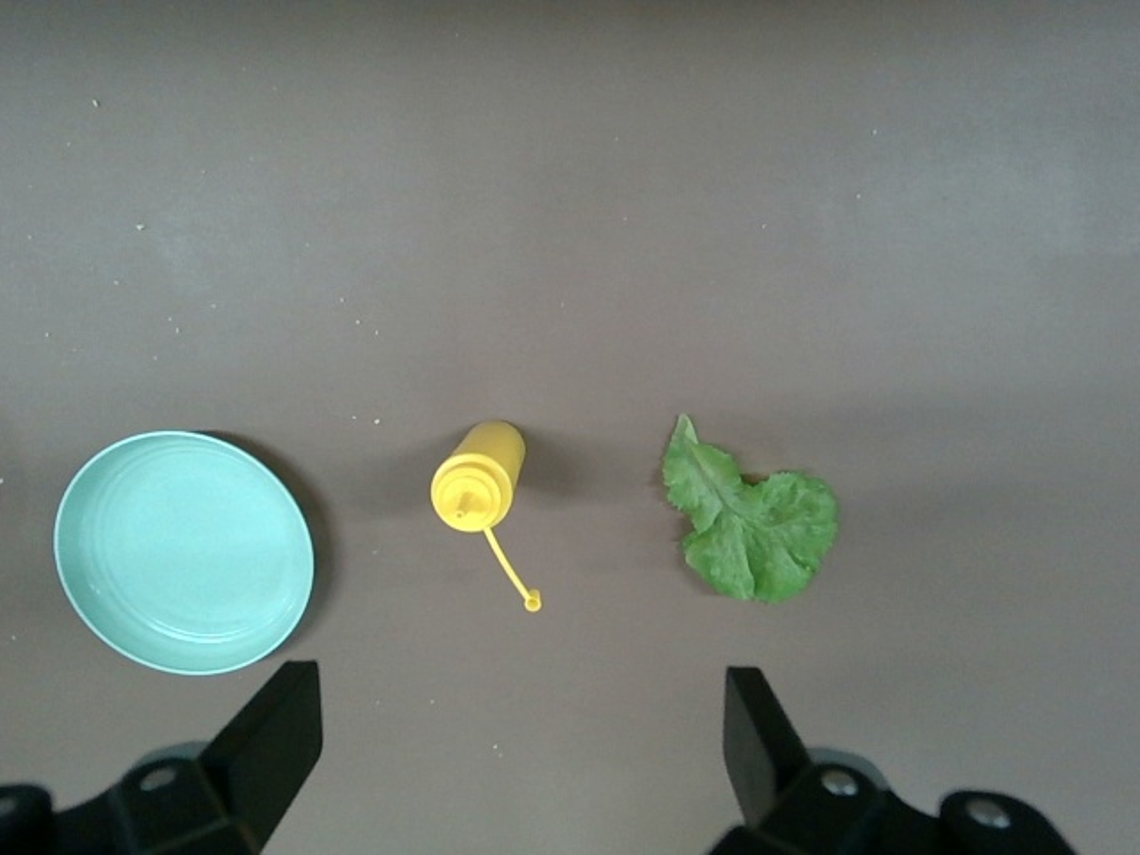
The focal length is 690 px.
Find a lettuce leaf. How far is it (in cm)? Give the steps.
Location: (757, 544)
Opposite edges: (664, 486), (822, 560)
Size in the image = sqrt((822 - 664)^2 + (560 - 486)^2) = 174 px
Actual size: about 14.3 cm
Depth = focal length * actual size / size in the image = 690 * 14.3 / 174 = 56.7 cm
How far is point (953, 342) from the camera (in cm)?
52.7
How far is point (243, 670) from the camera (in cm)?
57.3
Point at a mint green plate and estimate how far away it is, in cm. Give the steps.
Location: (184, 547)
Opposite edges: (56, 553), (312, 553)
Size in the image = 312 - 56 = 256 px
Actual size: about 19.7 cm
Depth = focal length * actual size / size in the image = 690 * 19.7 / 256 = 53.1 cm
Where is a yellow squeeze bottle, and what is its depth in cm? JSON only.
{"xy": [472, 485], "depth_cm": 39.3}
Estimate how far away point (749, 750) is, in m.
0.127
